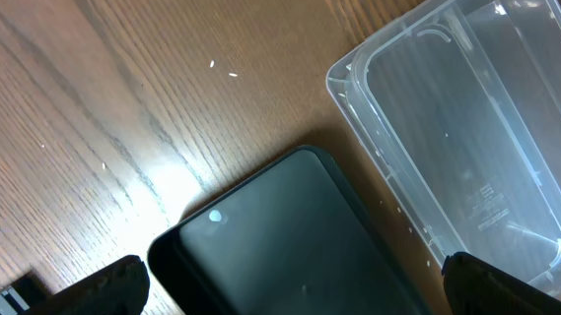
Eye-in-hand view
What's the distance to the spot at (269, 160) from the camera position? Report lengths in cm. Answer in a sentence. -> The spot at (269, 160) is at a depth of 31.3 cm.
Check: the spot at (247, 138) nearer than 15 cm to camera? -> no
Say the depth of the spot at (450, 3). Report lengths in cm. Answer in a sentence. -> The depth of the spot at (450, 3) is 29.1 cm.
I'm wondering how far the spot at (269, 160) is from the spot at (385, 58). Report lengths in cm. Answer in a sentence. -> The distance from the spot at (385, 58) to the spot at (269, 160) is 14.7 cm.
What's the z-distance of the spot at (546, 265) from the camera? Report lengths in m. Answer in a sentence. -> The depth of the spot at (546, 265) is 0.329 m.
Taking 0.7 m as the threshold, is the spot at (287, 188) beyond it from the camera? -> no
